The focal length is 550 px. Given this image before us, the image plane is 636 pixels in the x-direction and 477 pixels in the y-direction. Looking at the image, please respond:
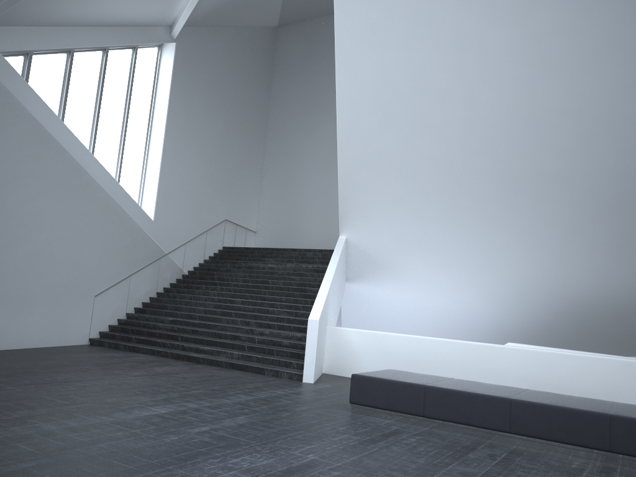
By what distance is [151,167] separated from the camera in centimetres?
1743

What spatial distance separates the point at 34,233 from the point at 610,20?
12169mm

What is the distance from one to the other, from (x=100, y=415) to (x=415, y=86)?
883 cm

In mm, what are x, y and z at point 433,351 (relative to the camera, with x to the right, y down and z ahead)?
(2416, 2377, 11552)

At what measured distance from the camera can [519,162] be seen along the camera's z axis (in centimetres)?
1159

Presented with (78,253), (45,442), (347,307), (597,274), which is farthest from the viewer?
(347,307)

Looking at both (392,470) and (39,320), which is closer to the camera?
(392,470)

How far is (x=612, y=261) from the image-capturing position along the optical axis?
11.9 m

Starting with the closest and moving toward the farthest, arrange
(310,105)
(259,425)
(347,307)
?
1. (259,425)
2. (347,307)
3. (310,105)

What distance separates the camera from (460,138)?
12039 millimetres

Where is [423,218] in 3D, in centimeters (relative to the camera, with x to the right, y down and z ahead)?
(277, -51, 1443)

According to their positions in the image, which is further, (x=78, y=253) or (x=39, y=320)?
(x=78, y=253)

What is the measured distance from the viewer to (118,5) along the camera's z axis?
1360 cm

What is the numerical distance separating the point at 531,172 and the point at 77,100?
37.4 ft

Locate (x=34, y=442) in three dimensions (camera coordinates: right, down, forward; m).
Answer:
(-2.70, 1.94, 5.24)

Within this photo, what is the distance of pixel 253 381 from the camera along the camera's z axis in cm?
1054

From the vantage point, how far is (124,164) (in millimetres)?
16557

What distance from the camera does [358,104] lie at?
13.1 m

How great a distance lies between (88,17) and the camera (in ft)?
43.5

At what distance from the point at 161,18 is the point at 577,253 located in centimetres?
1308

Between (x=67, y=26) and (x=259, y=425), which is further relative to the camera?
(x=67, y=26)

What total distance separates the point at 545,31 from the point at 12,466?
385 inches

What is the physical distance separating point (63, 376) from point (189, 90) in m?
12.2
